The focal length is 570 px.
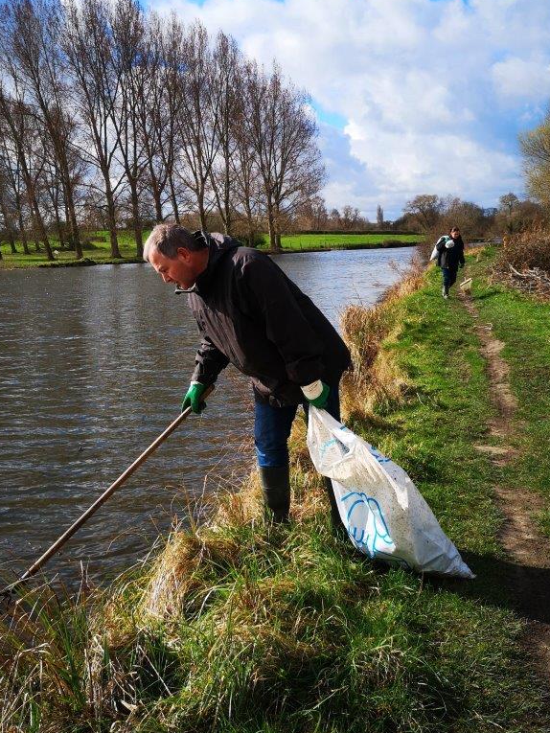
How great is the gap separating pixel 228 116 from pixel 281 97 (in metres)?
6.35

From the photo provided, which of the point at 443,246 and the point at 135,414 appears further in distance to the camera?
the point at 443,246

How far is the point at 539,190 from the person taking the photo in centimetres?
2165

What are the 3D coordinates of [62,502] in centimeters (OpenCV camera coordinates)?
(-199, 127, 521)

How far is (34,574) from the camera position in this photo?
11.7 ft

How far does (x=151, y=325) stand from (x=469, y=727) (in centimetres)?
1353

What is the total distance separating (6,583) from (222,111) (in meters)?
46.4

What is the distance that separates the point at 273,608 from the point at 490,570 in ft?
4.53

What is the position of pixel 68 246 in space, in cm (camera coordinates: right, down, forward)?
(-1887, -1094, 5098)

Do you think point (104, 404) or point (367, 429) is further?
point (104, 404)

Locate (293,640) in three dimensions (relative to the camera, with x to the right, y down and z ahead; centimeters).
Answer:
(9, 130, 271)

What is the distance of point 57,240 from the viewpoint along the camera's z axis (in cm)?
5355

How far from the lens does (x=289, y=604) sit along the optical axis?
116 inches

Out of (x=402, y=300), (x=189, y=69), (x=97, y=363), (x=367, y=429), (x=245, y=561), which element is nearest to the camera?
(x=245, y=561)

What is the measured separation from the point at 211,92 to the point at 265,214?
11448mm

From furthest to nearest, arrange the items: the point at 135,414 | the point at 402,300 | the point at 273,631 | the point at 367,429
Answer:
the point at 402,300 → the point at 135,414 → the point at 367,429 → the point at 273,631

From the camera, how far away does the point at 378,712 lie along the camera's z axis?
242cm

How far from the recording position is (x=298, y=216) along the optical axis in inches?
2224

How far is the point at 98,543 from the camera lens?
4.49m

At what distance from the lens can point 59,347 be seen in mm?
12039

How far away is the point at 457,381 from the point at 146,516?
4.66m

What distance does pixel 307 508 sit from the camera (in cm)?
402

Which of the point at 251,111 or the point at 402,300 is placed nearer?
the point at 402,300
